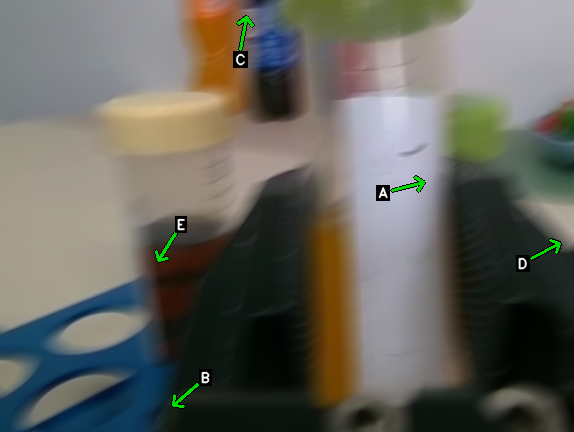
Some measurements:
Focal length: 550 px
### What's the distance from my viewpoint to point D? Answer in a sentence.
The depth at point D is 6.9 cm.

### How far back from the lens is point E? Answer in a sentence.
The z-distance from the camera to point E is 15.2 cm.

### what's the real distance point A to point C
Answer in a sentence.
As the crow flies, point A to point C is 71.9 cm.

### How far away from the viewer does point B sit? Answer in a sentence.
Point B has a depth from the camera of 6.2 cm.

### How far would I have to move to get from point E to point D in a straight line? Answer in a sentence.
Point E and point D are 10.8 cm apart.

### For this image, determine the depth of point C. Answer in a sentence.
The distance between the lens and point C is 74.7 cm.

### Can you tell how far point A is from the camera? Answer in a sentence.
Point A sits 8.4 cm from the camera.

